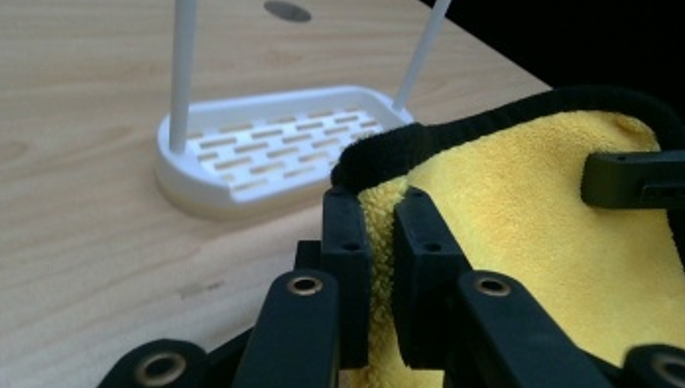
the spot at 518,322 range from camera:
63 mm
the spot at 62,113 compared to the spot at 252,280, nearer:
the spot at 252,280
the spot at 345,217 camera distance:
93 mm
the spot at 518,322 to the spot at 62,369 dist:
152 mm
